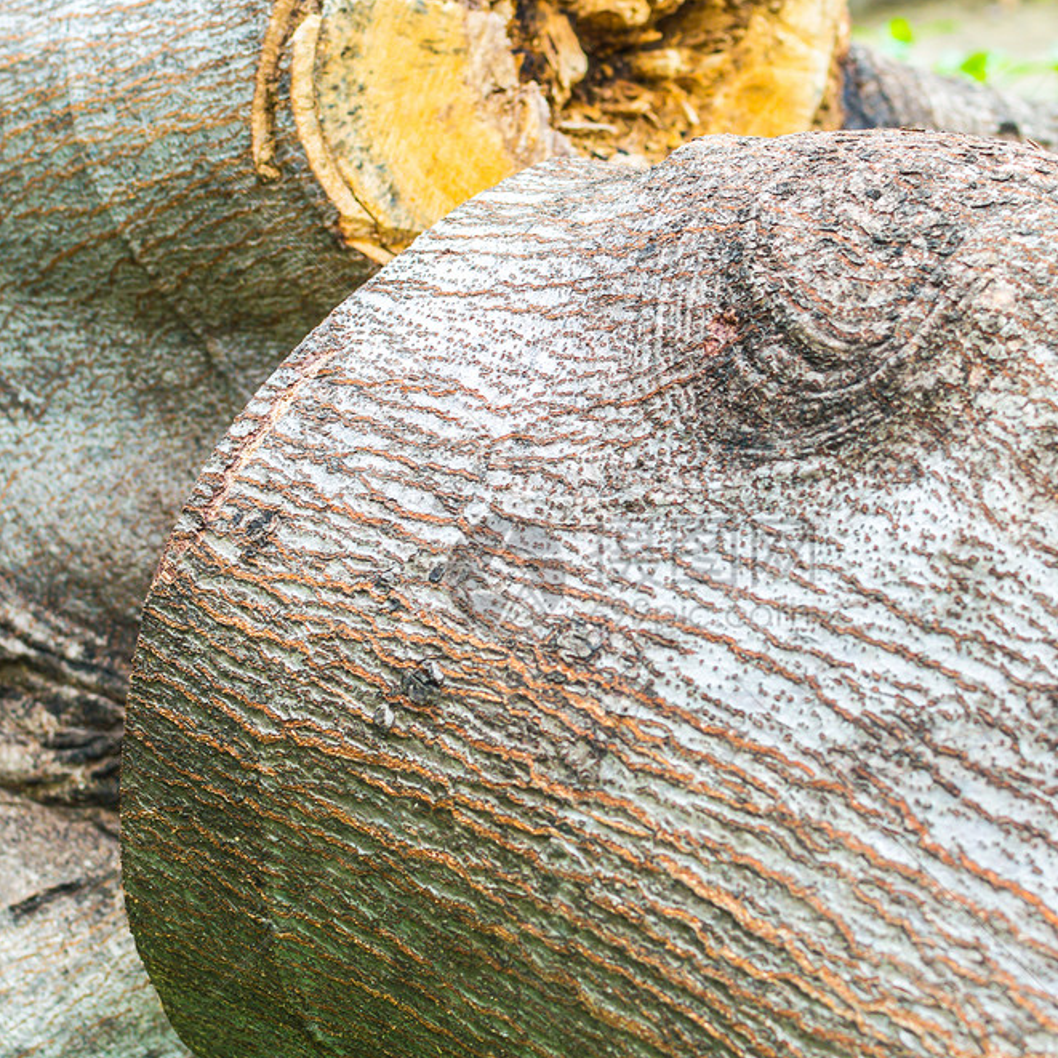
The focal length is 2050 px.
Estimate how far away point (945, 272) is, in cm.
96.6
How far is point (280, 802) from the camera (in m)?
0.998
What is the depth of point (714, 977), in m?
0.902
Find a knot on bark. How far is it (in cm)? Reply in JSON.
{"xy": [836, 301], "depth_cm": 97.2}
